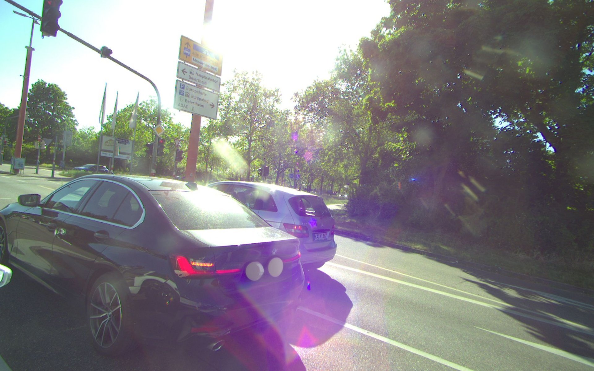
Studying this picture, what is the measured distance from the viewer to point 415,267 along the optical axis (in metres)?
8.19

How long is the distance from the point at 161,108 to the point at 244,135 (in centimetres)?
1316

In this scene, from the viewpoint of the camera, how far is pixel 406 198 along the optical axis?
1596 cm

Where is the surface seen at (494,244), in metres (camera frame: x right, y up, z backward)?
(7.45, -1.83, -11.59)

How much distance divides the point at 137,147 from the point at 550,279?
141 feet

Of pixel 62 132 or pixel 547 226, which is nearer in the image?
pixel 547 226

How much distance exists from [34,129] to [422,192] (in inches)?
2557

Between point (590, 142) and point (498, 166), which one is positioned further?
point (498, 166)

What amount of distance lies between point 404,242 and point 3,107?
8400 cm

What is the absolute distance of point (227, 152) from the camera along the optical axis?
57438 millimetres

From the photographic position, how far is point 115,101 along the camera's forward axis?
36105 mm

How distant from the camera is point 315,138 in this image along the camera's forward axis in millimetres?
30081

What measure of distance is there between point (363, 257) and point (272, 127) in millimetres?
26790

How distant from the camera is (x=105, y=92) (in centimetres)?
3313

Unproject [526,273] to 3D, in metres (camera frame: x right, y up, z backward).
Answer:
(6.53, -2.19, -8.76)

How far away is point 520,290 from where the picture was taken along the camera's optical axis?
714cm

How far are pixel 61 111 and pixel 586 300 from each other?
69182 mm

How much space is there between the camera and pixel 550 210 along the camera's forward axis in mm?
11559

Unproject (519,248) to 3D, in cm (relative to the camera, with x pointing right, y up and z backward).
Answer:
(790, -187, -1090)

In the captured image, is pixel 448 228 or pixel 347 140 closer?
pixel 448 228

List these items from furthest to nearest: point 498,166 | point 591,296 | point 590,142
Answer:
point 498,166, point 590,142, point 591,296

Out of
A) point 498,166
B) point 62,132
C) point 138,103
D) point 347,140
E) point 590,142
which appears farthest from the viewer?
point 62,132

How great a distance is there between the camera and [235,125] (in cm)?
4077
